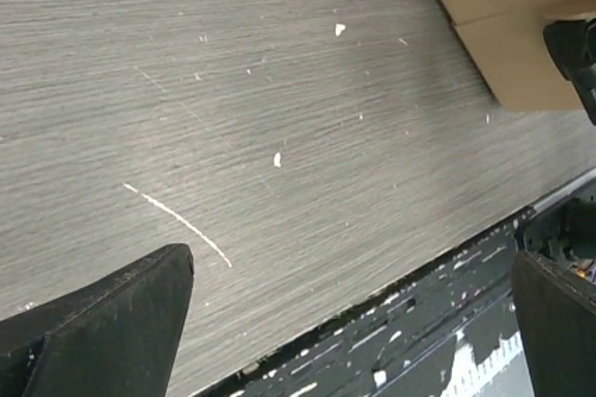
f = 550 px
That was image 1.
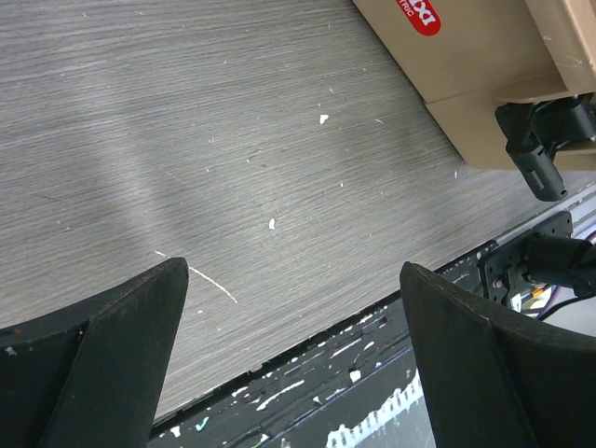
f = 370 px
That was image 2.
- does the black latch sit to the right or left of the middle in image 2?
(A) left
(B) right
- (B)
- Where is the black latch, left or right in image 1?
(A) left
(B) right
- (B)
